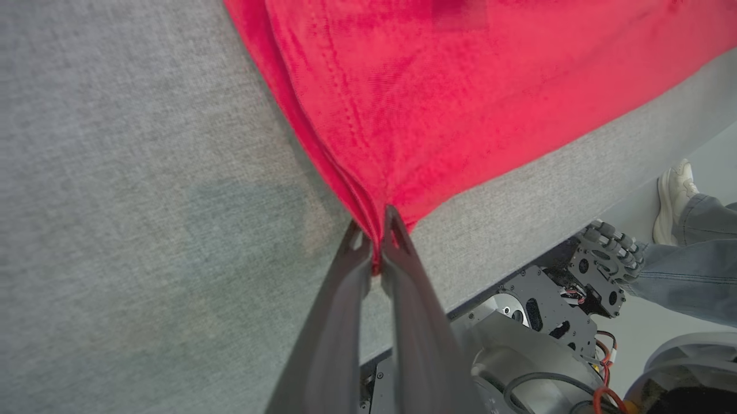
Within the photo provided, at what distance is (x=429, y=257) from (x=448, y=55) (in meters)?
0.089

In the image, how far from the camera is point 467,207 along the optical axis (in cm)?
13.6

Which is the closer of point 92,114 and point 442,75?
point 92,114

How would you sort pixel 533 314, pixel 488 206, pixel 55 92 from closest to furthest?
pixel 55 92 < pixel 488 206 < pixel 533 314

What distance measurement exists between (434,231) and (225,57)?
0.348ft

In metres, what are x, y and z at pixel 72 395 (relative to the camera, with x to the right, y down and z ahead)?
(-0.099, 0.066, 0.087)

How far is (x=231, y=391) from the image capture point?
111 millimetres

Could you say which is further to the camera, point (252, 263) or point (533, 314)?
point (533, 314)

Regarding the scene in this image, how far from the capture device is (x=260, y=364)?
113 mm

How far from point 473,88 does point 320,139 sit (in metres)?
0.071

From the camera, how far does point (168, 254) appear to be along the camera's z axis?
9.1cm

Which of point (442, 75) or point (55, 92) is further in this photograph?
point (442, 75)

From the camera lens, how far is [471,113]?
123 millimetres

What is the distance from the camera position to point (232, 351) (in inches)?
4.21

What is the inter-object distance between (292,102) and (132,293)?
3.20 inches

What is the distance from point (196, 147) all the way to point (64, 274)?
55 mm

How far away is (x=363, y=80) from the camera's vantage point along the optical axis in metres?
0.102

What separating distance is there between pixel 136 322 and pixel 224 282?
0.030 metres

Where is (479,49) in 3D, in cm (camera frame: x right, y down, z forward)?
(4.8, -6.5, 11.8)

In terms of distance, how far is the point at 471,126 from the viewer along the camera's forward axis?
0.409 feet

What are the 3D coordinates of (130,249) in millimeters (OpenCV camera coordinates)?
(-74, 15, 86)

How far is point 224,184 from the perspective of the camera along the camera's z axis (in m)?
0.093

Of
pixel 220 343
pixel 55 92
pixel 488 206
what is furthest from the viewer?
pixel 488 206
